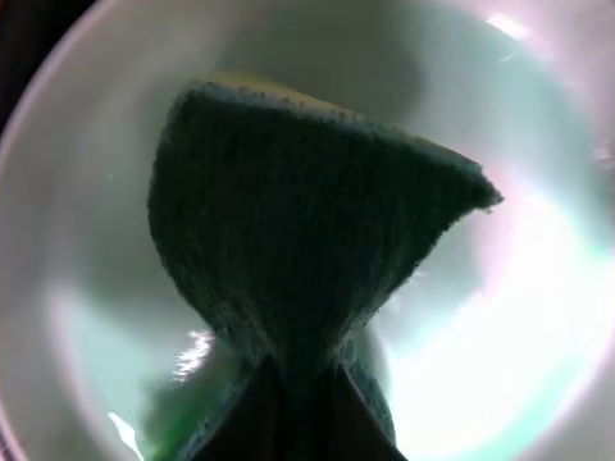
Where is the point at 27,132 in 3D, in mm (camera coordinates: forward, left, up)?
(92, 63, 22)

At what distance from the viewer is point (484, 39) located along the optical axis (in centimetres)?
10.5

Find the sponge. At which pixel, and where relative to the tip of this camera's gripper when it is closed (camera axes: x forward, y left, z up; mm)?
(297, 219), offset (-5, 0, 36)

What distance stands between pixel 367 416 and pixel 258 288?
3.7 cm

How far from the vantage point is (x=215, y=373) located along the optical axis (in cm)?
11.3

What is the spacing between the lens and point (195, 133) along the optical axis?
94 millimetres

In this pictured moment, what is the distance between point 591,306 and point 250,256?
0.10 metres

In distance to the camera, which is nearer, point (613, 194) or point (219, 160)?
point (219, 160)

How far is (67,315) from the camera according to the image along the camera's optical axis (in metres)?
0.11

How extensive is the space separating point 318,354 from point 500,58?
8.6cm

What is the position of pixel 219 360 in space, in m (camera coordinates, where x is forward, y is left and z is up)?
(0.113, 0.024, -0.035)

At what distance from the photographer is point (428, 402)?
0.13 metres

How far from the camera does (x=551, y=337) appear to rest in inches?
4.97

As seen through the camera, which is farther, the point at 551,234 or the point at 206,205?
the point at 551,234

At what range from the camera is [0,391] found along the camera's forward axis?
9.8cm

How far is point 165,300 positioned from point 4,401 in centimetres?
4.4

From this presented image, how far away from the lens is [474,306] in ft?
0.40
